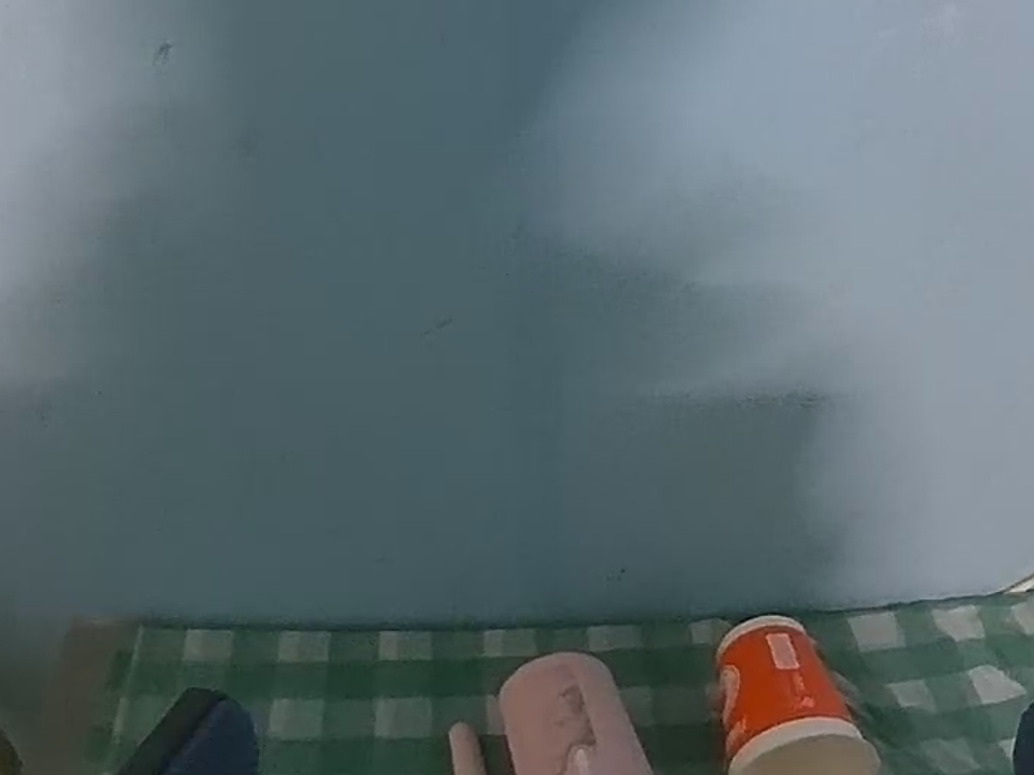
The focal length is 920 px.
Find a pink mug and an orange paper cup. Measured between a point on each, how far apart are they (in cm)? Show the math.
Pink mug: pixel (582, 772), depth ≈ 44.6 cm
Orange paper cup: pixel (798, 751), depth ≈ 46.2 cm
Gap in the image plane ≈ 11.5 cm
Depth gap = 46.2 - 44.6 = 1.6 cm
Straight-line distance = √(gap in the image plane² + depth gap²) = √(11.5² + 1.6²) = 11.6 cm
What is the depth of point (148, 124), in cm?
36.8
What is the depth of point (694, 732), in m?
0.547
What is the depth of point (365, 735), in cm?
53.0
